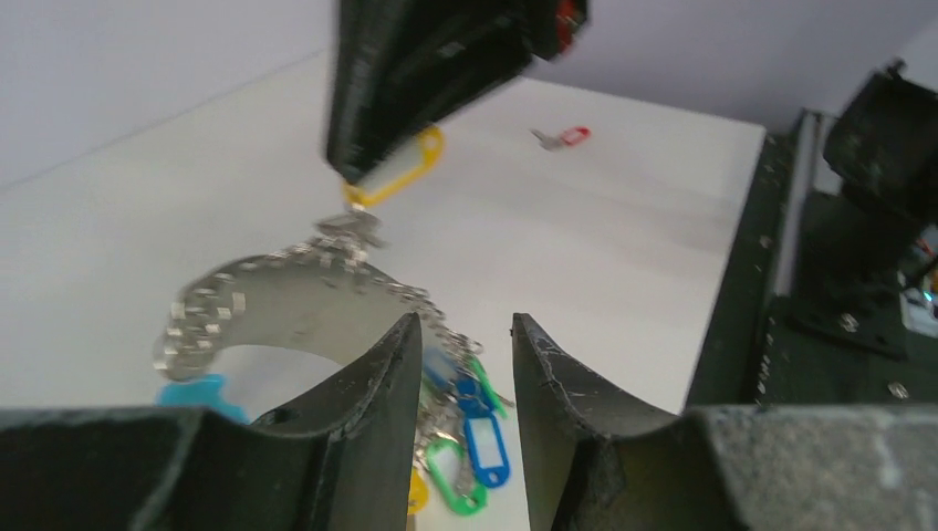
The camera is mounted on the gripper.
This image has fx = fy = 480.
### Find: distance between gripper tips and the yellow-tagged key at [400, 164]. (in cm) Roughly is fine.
7 centimetres.

